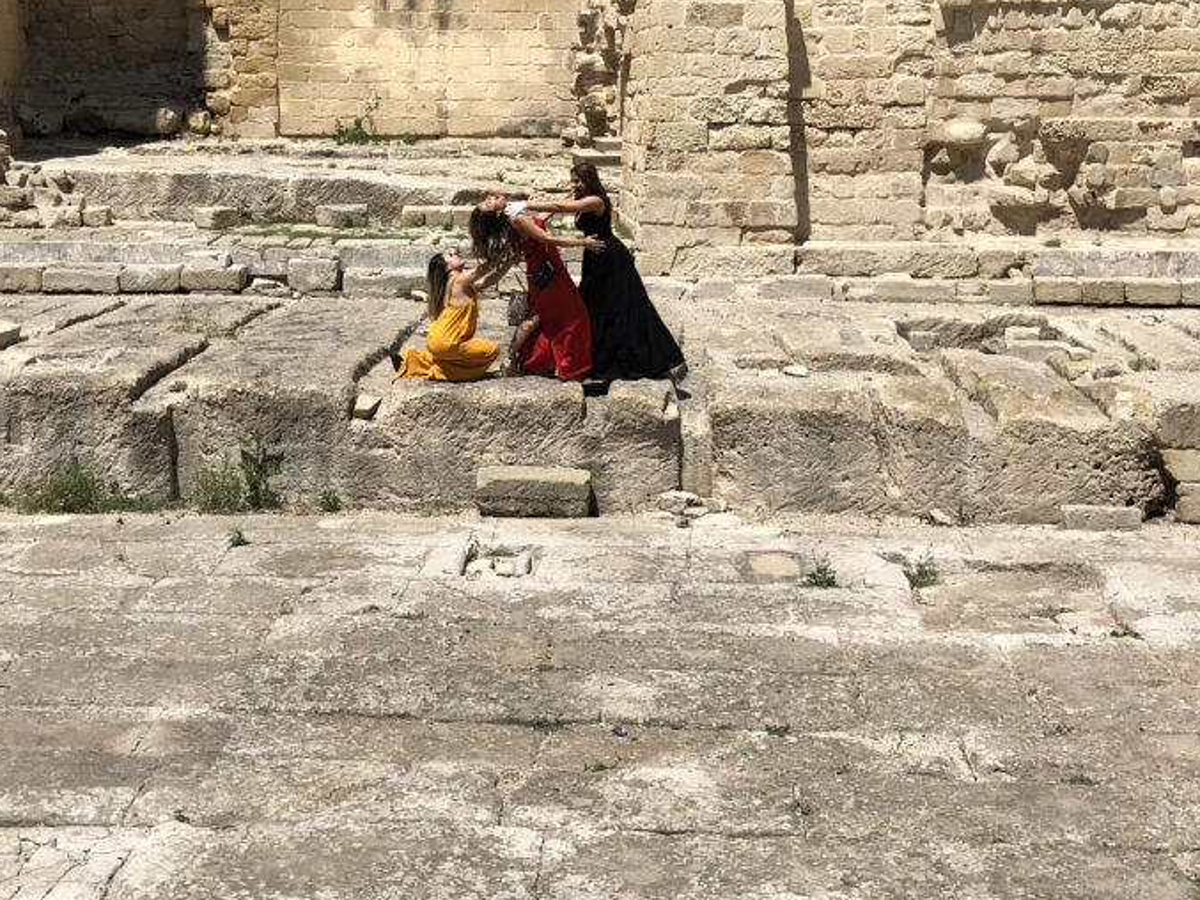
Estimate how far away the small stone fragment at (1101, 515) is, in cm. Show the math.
Endpoints: (1059, 516), (1143, 519)
Physical size ≈ 34.2 cm
Apparent size = sqrt((1143 - 1059)^2 + (519 - 516)^2) = 84 px
Focal length ≈ 1470 px
Depth = focal length * physical size / apparent size = 1470 * 34.2 / 84 = 598.5 cm
